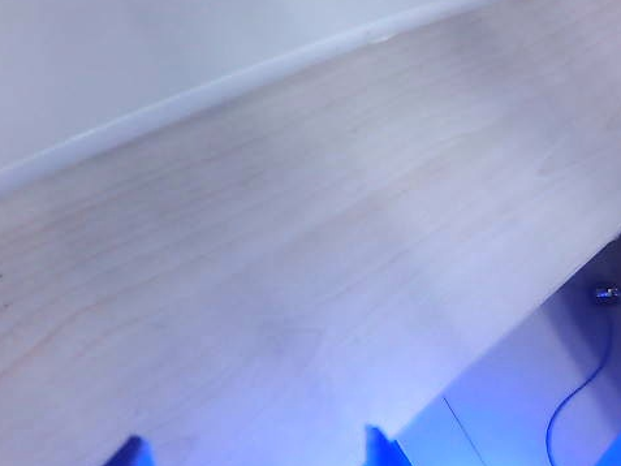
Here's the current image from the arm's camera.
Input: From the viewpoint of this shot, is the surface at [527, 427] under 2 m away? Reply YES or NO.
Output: YES
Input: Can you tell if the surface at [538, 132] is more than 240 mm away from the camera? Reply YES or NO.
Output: YES
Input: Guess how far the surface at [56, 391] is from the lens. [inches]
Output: 8.3 in
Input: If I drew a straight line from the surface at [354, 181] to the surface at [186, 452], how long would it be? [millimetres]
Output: 141 mm
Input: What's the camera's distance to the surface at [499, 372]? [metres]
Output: 1.157 m
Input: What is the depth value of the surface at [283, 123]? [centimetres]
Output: 27.9 cm
